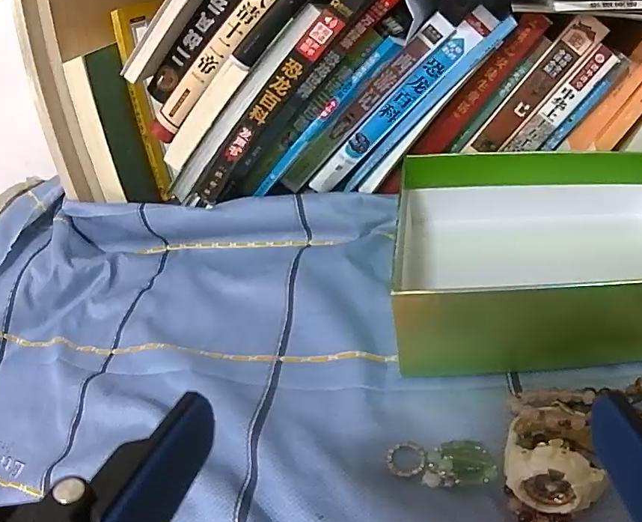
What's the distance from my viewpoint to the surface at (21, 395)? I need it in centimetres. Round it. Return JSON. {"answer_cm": 34}
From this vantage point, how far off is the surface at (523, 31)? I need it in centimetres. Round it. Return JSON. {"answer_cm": 33}
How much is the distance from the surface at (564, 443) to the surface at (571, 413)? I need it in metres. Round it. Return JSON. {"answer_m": 0.03}
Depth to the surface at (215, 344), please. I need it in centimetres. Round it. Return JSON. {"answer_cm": 36}
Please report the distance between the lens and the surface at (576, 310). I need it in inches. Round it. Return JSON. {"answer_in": 9}
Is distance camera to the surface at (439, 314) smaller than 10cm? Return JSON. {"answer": false}
